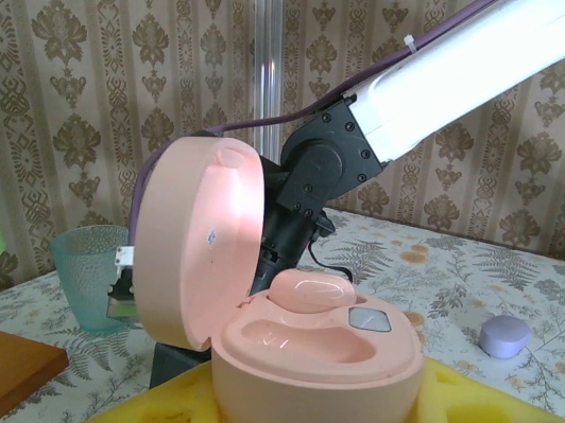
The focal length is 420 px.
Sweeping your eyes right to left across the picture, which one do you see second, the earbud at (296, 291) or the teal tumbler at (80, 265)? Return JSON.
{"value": "the teal tumbler"}
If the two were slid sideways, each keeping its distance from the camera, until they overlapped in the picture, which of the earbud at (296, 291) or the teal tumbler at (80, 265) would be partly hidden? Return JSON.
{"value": "the teal tumbler"}
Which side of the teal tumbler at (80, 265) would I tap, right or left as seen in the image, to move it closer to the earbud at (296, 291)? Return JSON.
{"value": "left"}
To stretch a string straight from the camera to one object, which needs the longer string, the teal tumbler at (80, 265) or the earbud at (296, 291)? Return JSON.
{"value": "the teal tumbler"}
